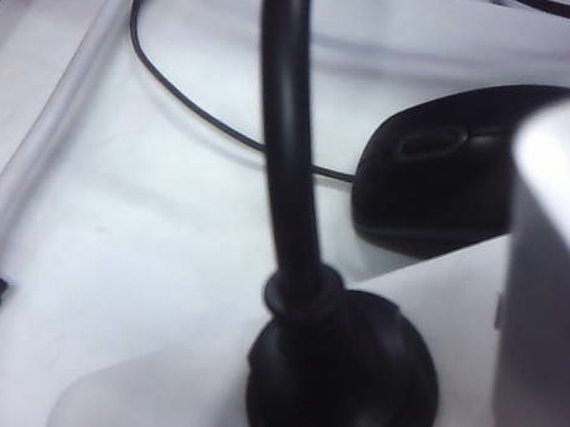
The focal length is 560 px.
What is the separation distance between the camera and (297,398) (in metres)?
0.10

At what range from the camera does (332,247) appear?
0.551 ft

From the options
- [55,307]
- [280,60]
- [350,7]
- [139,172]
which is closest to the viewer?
[280,60]

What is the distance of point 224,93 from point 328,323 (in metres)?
0.14

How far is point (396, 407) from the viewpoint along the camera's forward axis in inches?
3.76

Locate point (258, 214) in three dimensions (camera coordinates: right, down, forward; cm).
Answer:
(-0.8, 0.0, 17.5)

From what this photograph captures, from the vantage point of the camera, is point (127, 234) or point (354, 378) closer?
point (354, 378)

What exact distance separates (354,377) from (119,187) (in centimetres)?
11.7

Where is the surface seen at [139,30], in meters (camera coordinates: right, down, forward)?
(-0.057, -0.071, 0.225)

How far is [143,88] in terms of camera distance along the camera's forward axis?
20.8cm

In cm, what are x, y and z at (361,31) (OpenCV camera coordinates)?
(2.9, -7.0, 21.7)

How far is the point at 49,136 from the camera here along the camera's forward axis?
0.642 ft

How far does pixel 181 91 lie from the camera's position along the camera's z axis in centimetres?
20.6

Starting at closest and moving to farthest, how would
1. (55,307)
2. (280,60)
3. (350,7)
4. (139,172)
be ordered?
(280,60) → (55,307) → (139,172) → (350,7)

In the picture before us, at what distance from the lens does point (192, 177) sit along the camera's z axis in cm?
18.5

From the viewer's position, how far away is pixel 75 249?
0.17 metres

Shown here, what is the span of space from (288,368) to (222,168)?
0.338ft

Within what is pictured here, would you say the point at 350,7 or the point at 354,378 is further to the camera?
the point at 350,7

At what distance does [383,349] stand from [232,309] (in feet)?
0.22

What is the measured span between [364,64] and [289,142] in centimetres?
14.7

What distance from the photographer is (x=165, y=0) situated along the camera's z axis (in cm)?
23.4

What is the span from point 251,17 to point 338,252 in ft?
0.37

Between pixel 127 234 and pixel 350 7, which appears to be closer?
pixel 127 234
